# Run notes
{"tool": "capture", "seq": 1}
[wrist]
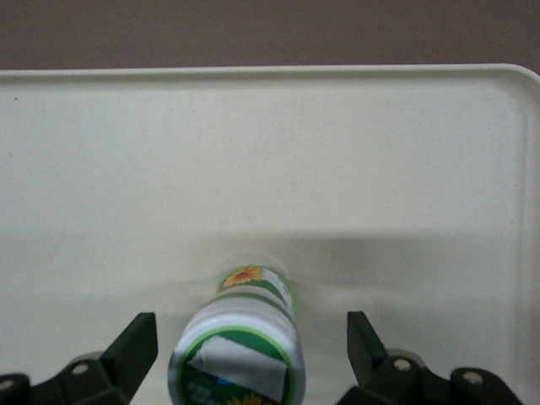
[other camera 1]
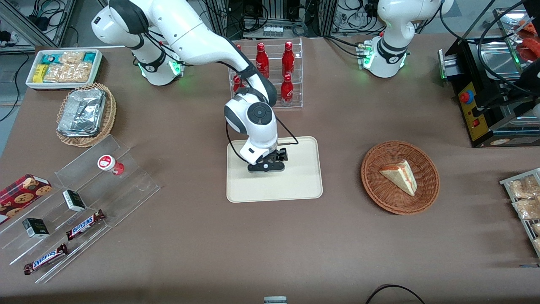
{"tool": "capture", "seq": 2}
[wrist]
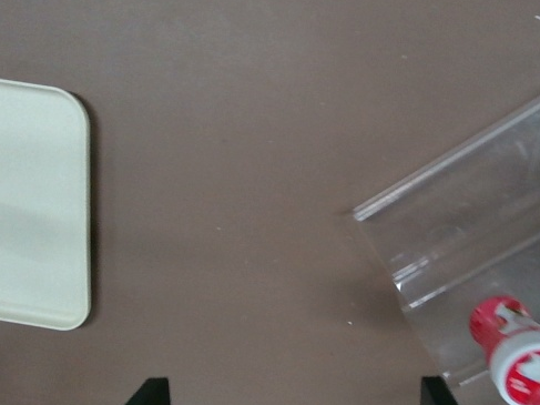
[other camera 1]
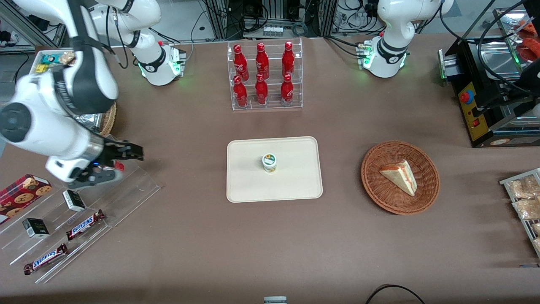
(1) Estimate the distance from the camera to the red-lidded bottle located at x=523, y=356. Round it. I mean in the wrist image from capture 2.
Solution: about 28 cm
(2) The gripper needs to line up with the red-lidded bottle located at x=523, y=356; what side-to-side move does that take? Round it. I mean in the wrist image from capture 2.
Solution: 14 cm to the right
